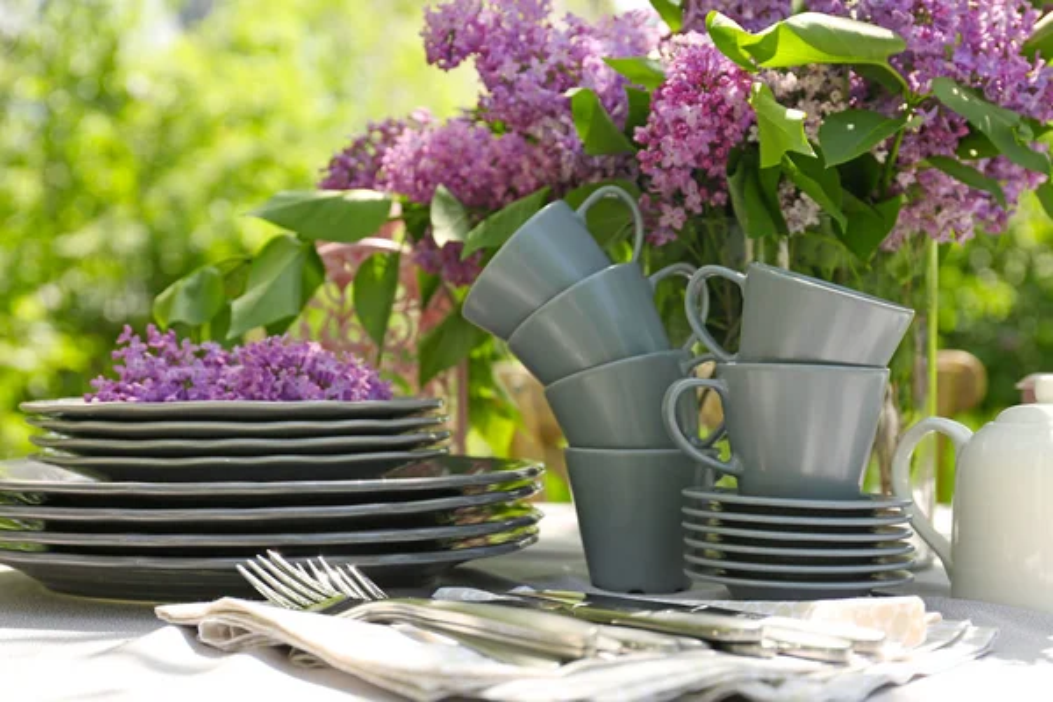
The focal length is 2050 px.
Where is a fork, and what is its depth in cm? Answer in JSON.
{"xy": [448, 615], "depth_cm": 84.9}
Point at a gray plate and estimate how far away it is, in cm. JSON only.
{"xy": [232, 411], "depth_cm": 101.4}
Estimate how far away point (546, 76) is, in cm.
120.0
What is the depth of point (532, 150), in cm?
122.0
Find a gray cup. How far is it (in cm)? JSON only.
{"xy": [790, 427], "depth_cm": 98.4}
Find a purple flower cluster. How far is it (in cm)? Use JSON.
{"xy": [232, 371], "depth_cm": 108.6}
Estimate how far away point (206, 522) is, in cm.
99.0
